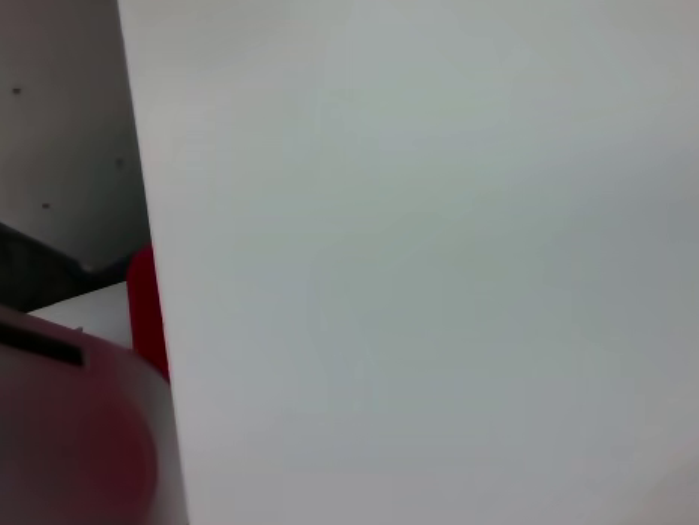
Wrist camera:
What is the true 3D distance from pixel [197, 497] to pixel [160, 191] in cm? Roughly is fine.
10
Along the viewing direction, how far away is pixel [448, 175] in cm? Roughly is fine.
26
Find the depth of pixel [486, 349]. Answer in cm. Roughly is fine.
24
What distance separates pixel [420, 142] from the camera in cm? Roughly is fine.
27
